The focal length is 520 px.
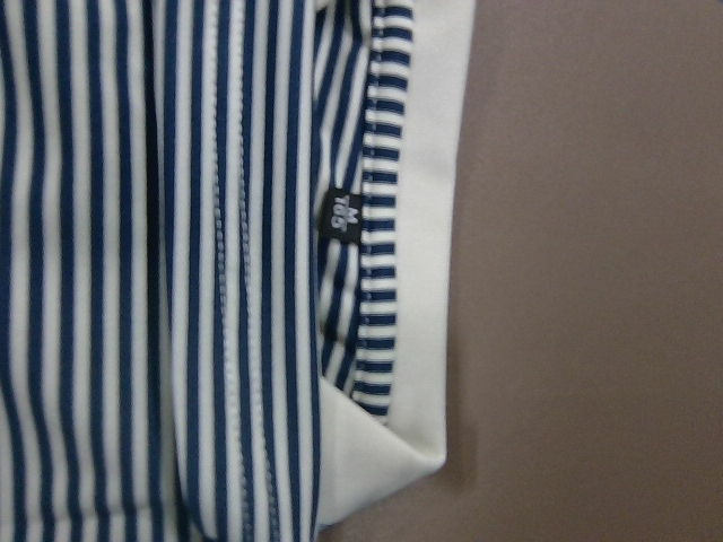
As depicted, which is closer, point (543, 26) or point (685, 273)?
point (543, 26)

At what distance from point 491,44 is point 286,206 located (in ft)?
0.292

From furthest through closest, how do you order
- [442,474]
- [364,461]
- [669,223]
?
[669,223]
[442,474]
[364,461]

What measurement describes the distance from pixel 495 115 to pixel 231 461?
129 millimetres

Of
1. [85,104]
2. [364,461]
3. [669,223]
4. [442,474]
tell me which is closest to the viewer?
[85,104]

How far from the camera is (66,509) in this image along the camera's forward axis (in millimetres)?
128

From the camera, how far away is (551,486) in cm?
18.3

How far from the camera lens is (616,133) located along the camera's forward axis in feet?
0.611

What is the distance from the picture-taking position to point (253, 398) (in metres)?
0.133

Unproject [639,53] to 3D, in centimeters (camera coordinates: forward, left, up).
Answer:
(18.8, -10.0, 7.8)

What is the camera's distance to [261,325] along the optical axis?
0.134 meters

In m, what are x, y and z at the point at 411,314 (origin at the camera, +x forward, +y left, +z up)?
(0.152, -0.014, -0.013)

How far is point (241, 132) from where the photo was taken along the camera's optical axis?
0.427 feet

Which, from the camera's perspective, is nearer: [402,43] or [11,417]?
[11,417]

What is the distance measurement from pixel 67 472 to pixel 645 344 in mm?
191

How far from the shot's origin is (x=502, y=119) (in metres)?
0.170

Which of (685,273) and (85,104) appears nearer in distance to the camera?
(85,104)

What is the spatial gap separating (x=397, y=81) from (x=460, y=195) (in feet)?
0.134

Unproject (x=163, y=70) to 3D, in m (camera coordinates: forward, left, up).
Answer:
(0.124, 0.048, 0.047)

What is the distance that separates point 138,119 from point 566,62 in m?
0.138

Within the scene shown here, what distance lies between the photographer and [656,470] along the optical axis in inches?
7.87

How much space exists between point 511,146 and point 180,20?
0.346 ft

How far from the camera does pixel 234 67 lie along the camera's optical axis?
0.421 feet
